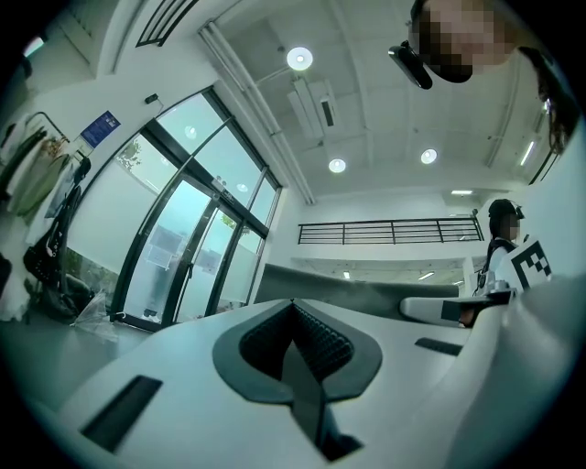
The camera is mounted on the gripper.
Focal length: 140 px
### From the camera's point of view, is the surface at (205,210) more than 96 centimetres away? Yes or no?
yes

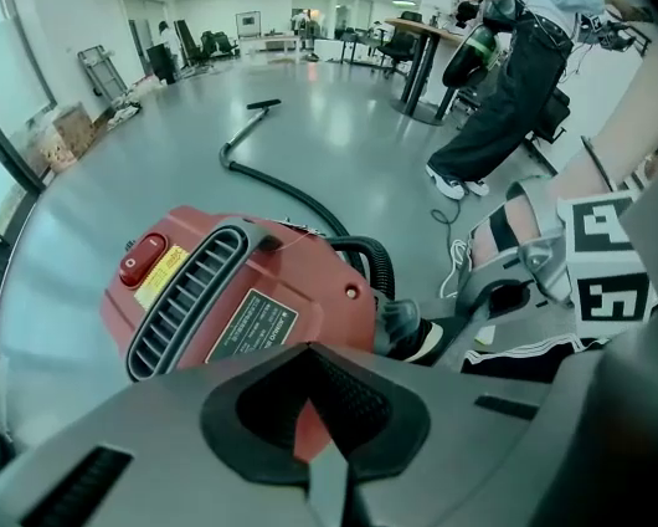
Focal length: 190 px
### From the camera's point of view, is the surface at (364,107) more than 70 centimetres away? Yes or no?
yes

